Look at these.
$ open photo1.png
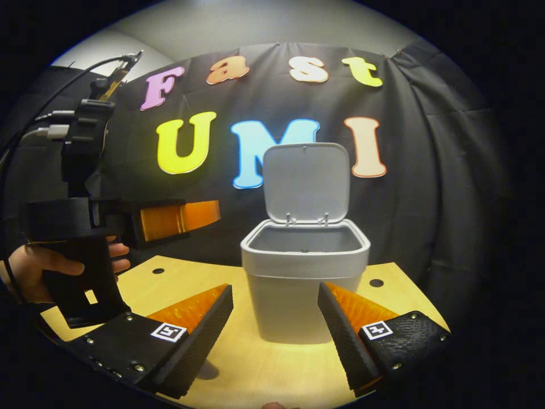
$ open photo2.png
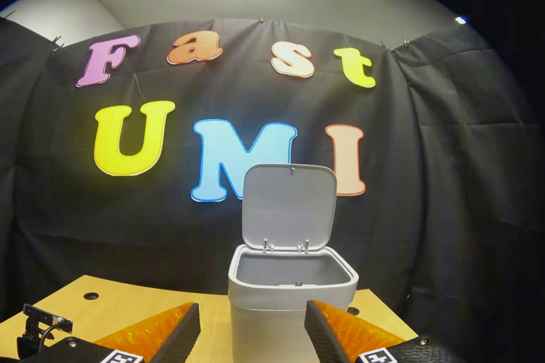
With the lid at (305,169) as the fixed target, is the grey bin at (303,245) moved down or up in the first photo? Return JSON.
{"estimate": "up"}

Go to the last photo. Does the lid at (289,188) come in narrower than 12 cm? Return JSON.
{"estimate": false}

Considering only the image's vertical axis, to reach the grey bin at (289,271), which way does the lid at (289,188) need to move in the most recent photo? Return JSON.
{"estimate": "down"}

